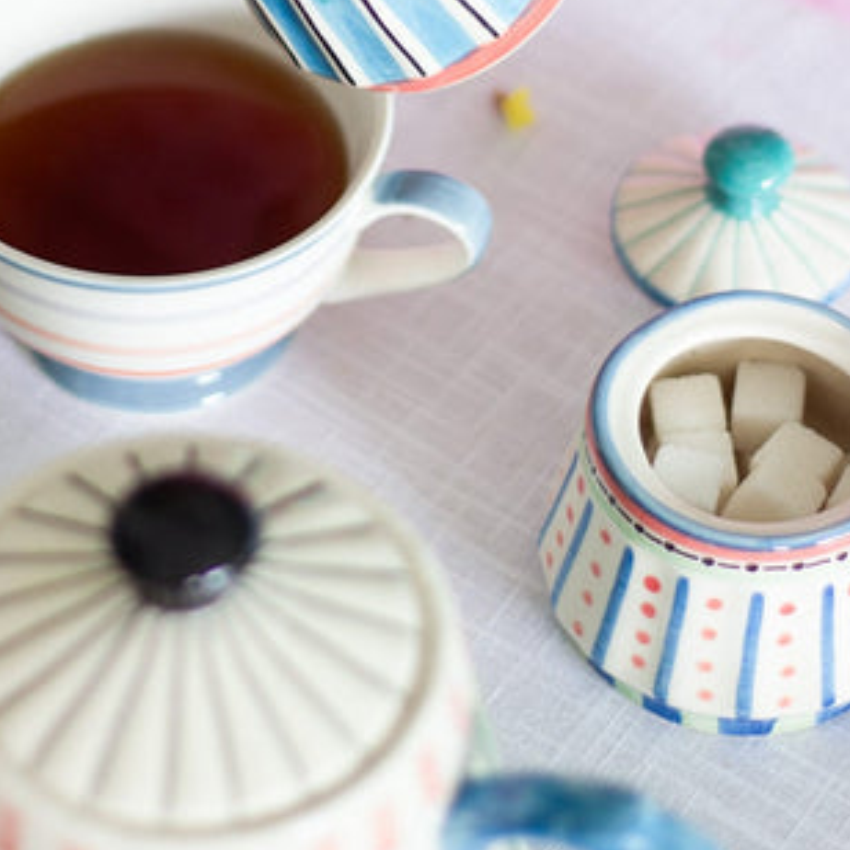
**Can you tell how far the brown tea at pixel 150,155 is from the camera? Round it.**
67 cm

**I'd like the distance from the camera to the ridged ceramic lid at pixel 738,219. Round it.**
66 cm

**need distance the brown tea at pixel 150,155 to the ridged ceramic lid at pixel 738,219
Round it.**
14 cm

